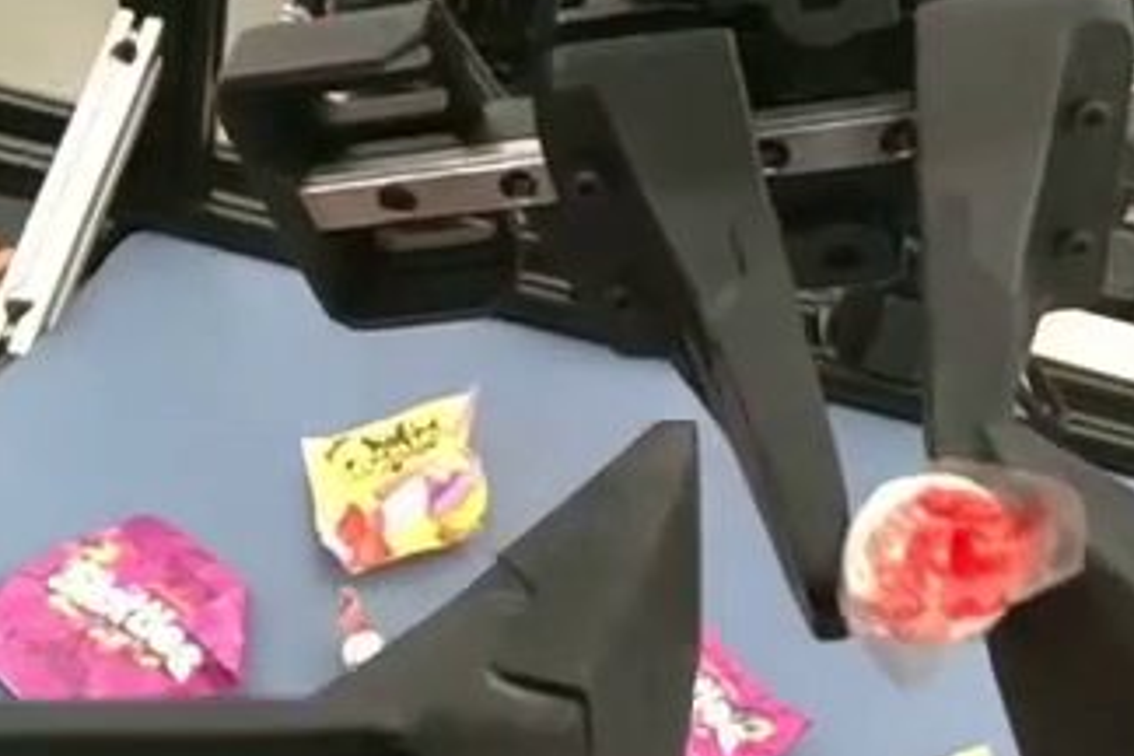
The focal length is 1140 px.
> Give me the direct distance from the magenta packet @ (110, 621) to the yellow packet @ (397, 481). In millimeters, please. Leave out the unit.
98
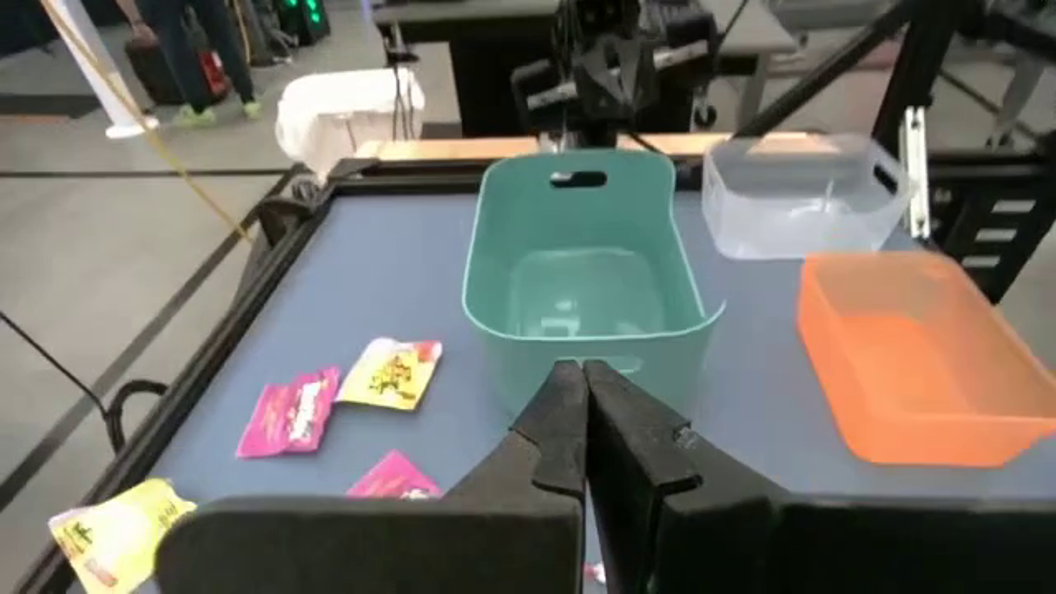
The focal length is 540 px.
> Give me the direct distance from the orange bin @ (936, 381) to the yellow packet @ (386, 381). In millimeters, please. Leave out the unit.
472
